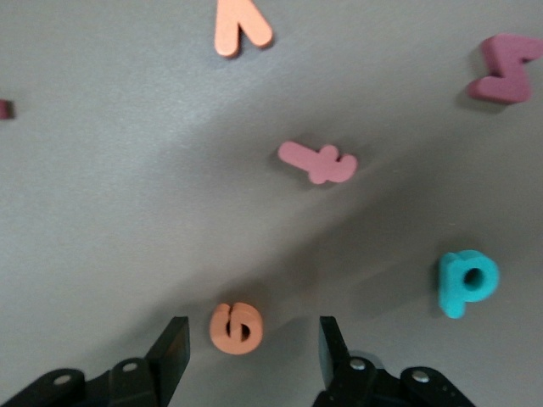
pixel (166, 158) further than 0.2 meters from cam
Write 1 for yes and 0 for no.
0

distance from camera to pixel (60, 315)? Reply in plain English.
0.163 meters or so.

At what distance from the camera does pixel (438, 318) appear? Reply in plain English.
Looks like 0.165 meters.

How much more remote from the camera is pixel (166, 203) than pixel (81, 385)? Reply in plain English.
It's 0.047 meters deeper.

distance from camera to pixel (173, 150)? Reply in plain English.
That's 0.145 meters.

Pixel (262, 216) is how far from the camera? Reply in plain English.
Close to 0.152 meters.

